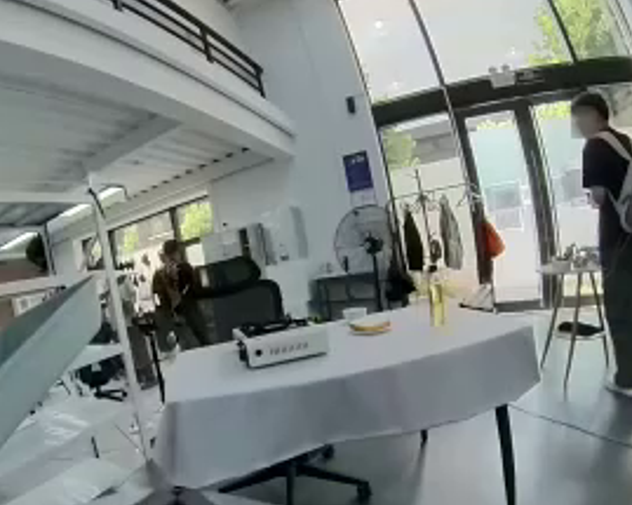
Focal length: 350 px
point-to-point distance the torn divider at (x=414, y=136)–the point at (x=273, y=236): Not visible.
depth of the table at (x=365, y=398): 0.88 metres.
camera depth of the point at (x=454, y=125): 4.40 metres.
